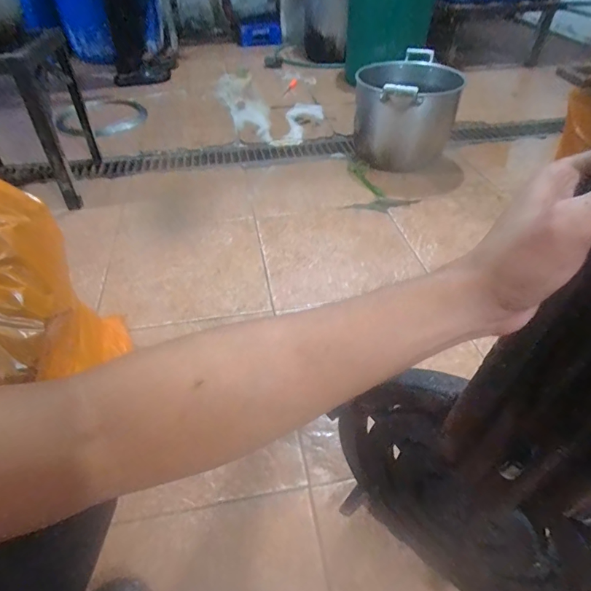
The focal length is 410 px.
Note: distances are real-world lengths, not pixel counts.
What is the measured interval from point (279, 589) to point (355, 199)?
104.4 cm

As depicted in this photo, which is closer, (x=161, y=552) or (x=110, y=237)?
(x=161, y=552)

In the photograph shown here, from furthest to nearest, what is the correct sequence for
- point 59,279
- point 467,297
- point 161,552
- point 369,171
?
point 369,171
point 161,552
point 59,279
point 467,297

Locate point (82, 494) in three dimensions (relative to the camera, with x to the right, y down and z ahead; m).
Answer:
(-0.115, 0.108, 0.219)

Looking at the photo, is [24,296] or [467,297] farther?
[24,296]

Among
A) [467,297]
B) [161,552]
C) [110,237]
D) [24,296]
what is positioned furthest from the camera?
[110,237]

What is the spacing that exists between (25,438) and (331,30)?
2764 millimetres

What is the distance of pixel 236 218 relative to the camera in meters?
1.189

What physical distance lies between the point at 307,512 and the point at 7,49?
126.4cm

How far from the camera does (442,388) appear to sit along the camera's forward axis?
395 mm

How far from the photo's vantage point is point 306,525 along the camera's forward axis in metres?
0.599

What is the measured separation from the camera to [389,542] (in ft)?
1.923

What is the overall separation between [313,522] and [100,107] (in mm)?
1981

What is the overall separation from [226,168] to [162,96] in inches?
31.81

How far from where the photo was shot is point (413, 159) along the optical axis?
4.738 ft

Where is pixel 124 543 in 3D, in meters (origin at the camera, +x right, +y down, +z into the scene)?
(-0.245, 0.357, 0.582)

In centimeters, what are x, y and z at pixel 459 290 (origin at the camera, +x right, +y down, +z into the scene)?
(9.2, -0.3, 22.9)

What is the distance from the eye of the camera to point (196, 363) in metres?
0.236

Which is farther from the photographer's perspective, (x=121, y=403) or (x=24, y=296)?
(x=24, y=296)

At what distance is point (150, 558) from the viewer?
571 millimetres

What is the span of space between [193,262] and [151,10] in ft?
6.581

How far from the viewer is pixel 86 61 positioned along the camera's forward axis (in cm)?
225.9

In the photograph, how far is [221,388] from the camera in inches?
9.08
